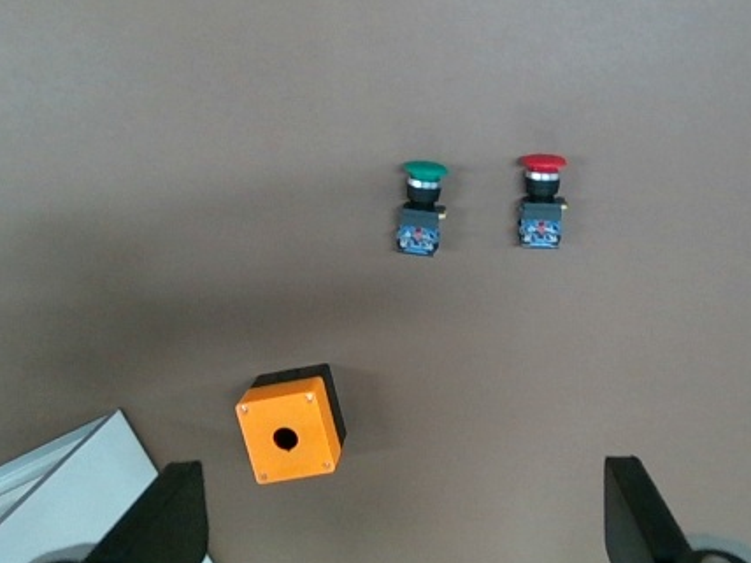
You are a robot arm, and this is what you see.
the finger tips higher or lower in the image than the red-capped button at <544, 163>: lower
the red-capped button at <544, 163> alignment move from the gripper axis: 95 millimeters to the right / 62 millimeters up
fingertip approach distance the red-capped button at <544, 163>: 420 millimeters
